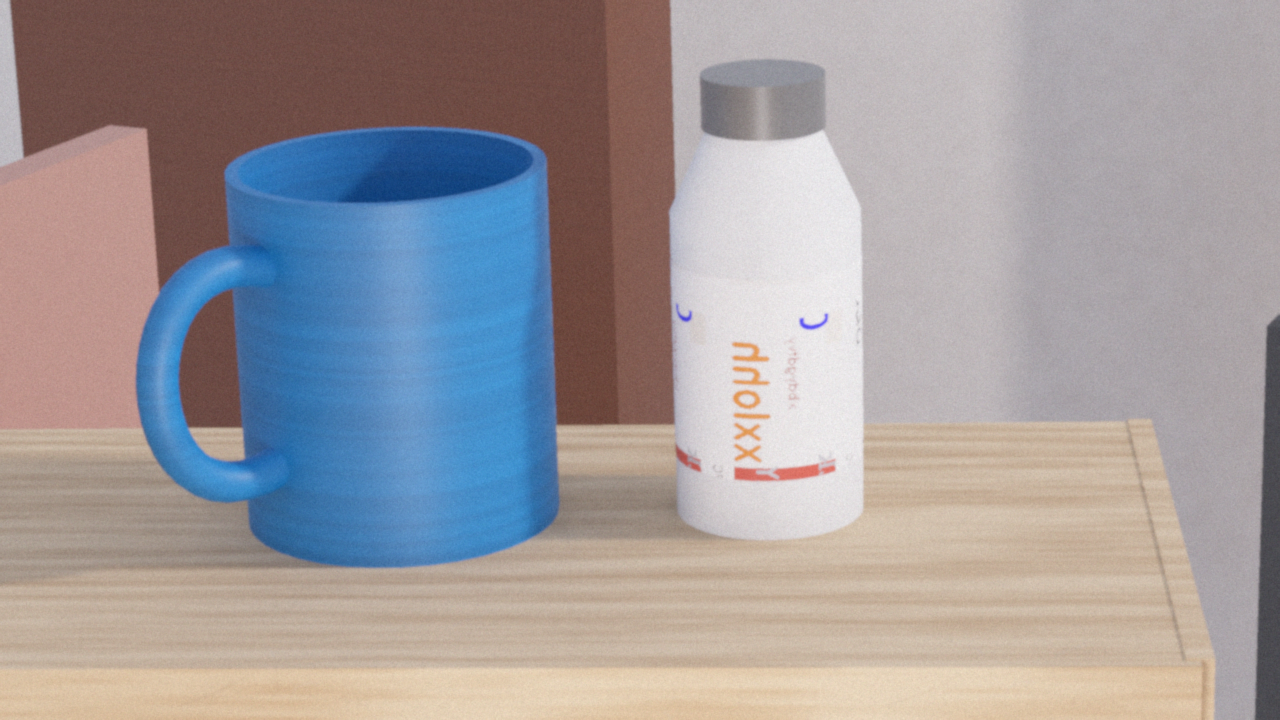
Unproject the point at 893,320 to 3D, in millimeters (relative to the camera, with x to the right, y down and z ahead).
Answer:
(279, -43, 3607)

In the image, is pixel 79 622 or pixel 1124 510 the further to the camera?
pixel 1124 510

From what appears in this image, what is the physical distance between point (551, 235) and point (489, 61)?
15.7 centimetres

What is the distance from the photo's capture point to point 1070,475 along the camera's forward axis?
2.721ft

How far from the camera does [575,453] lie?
0.856 metres

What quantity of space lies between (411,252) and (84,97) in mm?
2272

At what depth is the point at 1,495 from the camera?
2.749ft

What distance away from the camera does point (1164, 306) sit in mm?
3529

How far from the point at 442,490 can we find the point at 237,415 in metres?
2.246

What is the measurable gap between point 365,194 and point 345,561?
0.101m

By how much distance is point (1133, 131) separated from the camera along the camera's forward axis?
11.417 ft

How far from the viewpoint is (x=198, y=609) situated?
0.759 m

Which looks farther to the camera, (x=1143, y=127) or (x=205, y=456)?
(x=1143, y=127)

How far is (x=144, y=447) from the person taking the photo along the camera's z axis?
87.1 centimetres

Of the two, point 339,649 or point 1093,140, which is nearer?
point 339,649

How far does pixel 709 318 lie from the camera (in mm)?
780

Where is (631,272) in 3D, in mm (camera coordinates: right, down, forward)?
(-7, -75, 2807)

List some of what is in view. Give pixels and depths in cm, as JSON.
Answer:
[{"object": "bottle", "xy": [766, 312], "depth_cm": 77.4}]
